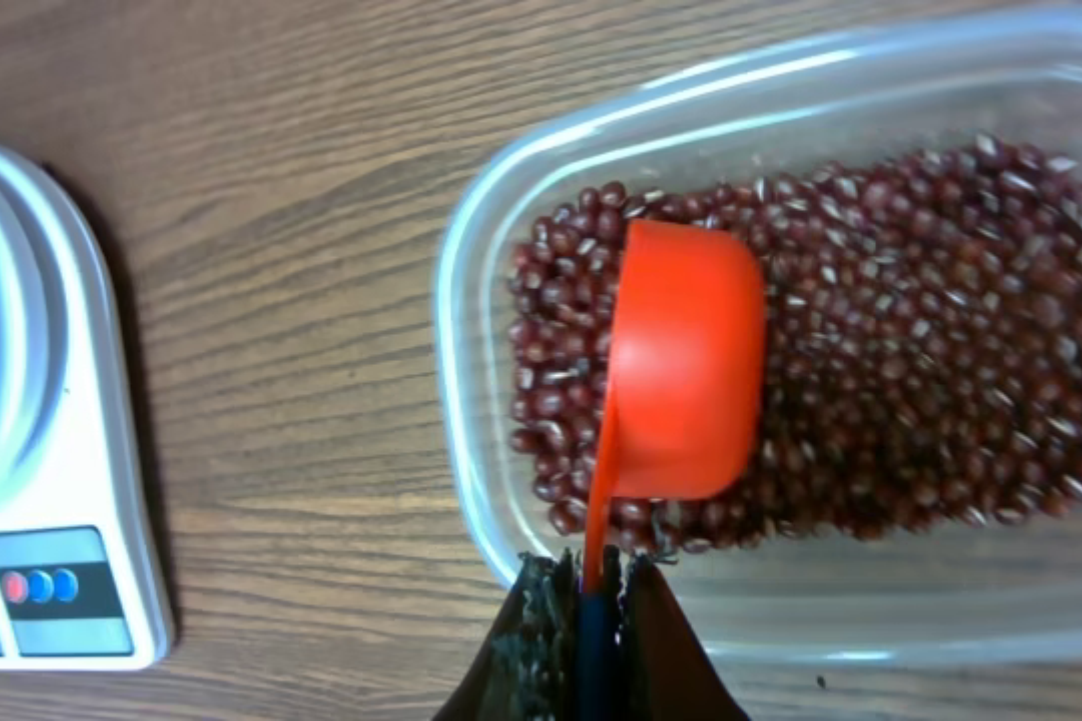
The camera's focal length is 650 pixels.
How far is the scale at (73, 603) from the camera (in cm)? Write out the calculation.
True span ≈ 18.6 cm
Edge pixels: (76, 209), (76, 667)
Span in the image = 667 − 209 = 458 px
Distance = focal length × true span / span in the image = 650 × 18.6 / 458 = 26.4 cm
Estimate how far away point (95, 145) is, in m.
0.267
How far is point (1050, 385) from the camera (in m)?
0.149
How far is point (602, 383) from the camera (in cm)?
16.2
